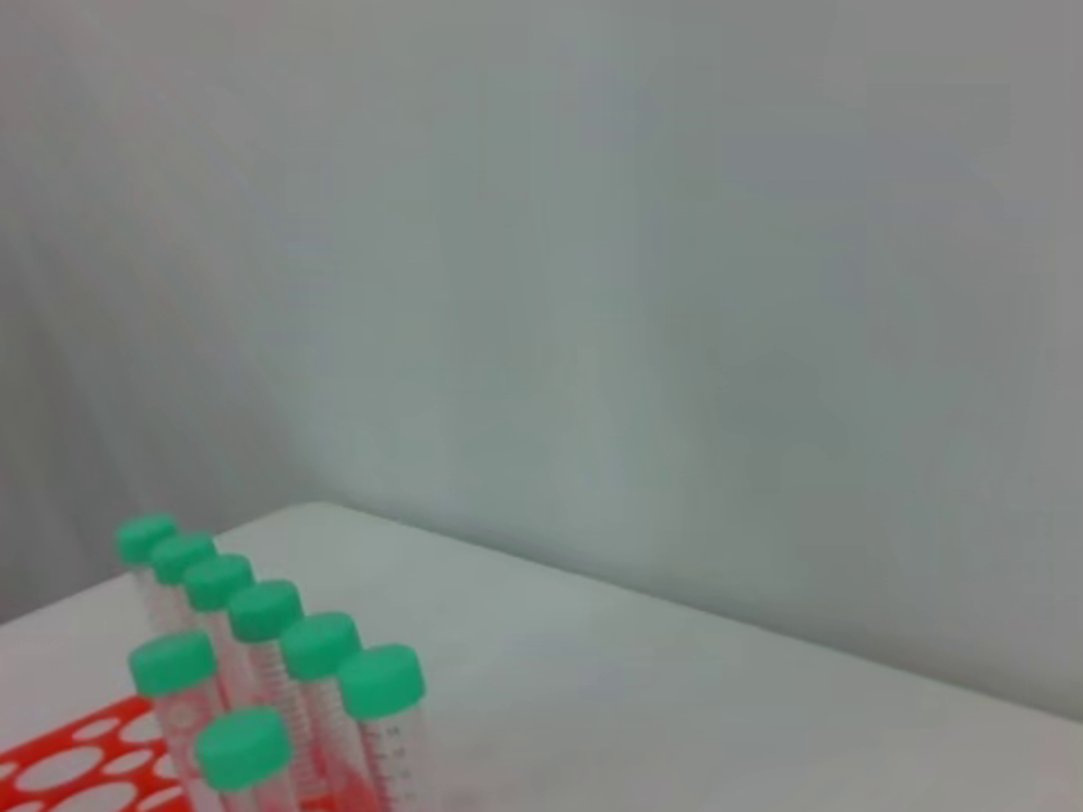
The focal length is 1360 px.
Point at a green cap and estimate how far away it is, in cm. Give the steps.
Pixel: (244, 747)
Edge pixels: (199, 766), (285, 732)
Apparent size = sqrt((285 - 199)^2 + (766 - 732)^2) = 92 px
True size ≈ 2.1 cm
Depth = focal length * true size / apparent size = 1360 * 2.1 / 92 = 31.0 cm
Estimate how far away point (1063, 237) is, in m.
0.430
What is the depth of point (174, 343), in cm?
88.0
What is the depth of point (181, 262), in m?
0.836
